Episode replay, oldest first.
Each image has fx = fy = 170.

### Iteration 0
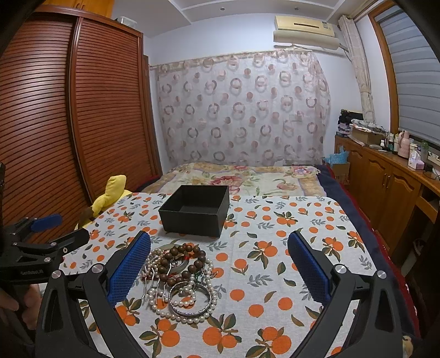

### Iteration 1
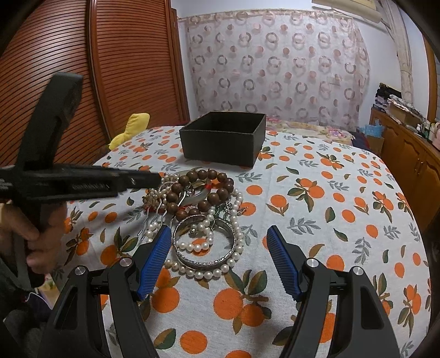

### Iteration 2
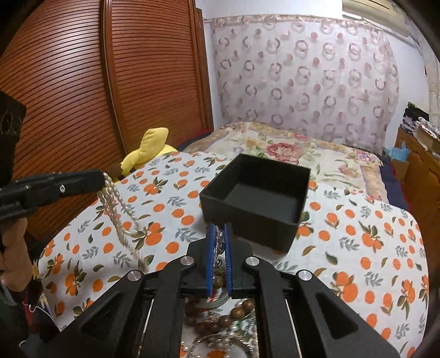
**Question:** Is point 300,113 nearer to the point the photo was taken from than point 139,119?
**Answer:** No

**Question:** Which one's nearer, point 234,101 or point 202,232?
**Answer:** Point 202,232

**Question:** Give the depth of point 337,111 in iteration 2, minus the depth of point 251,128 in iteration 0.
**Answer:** -62 cm

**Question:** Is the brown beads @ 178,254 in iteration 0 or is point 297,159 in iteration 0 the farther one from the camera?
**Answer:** Point 297,159 in iteration 0

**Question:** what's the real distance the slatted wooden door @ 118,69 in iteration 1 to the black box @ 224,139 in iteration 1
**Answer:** About 94 cm

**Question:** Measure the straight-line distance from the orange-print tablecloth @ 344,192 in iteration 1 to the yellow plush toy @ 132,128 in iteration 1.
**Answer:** About 71 cm

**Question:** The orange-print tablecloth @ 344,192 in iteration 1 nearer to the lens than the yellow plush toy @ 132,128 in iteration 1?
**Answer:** Yes

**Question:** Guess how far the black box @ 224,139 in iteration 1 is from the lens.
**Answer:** About 25 cm

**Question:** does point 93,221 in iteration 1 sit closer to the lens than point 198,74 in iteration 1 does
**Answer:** Yes

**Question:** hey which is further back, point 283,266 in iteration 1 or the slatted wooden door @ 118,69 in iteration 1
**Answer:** The slatted wooden door @ 118,69 in iteration 1

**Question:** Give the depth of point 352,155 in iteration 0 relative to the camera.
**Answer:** About 143 cm

